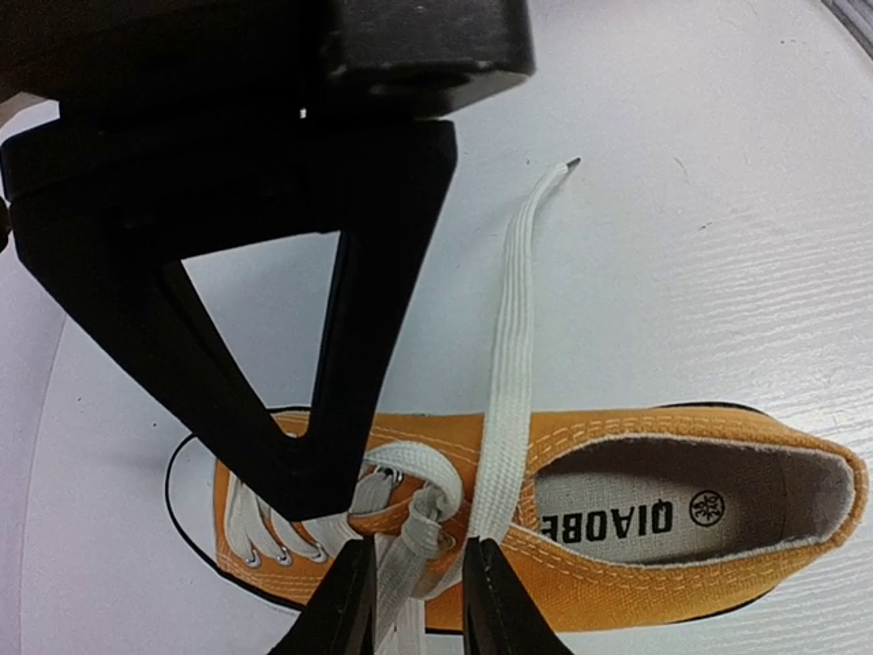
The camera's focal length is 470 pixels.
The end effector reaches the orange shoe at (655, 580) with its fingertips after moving 5 cm to the right, 0 cm down and 1 cm back.
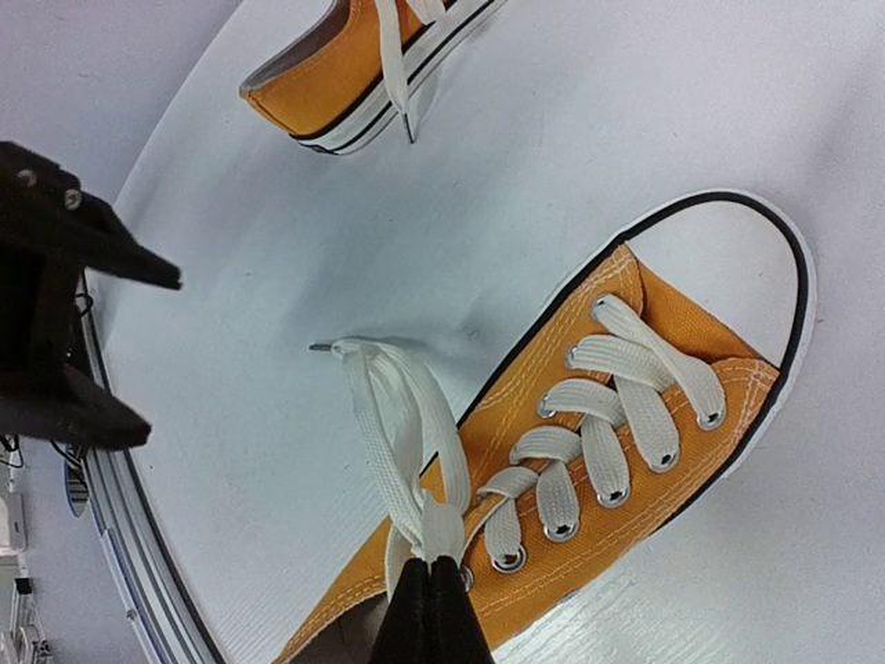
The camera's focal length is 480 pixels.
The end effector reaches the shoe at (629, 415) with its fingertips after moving 5 cm to the right, 2 cm up and 4 cm forward.
